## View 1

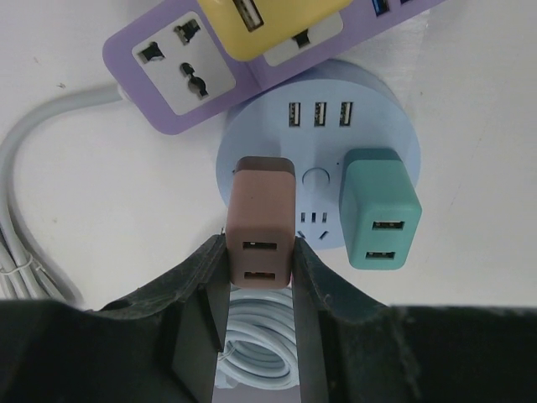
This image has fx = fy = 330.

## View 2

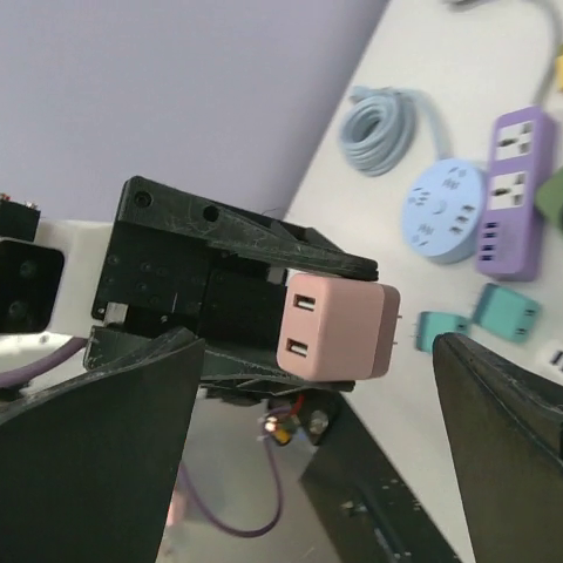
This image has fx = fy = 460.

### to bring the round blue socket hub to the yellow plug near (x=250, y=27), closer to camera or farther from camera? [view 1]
Closer

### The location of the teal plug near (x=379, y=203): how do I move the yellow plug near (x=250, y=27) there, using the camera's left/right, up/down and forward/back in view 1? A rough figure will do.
Right by 51 millimetres; down by 49 millimetres; forward by 45 millimetres

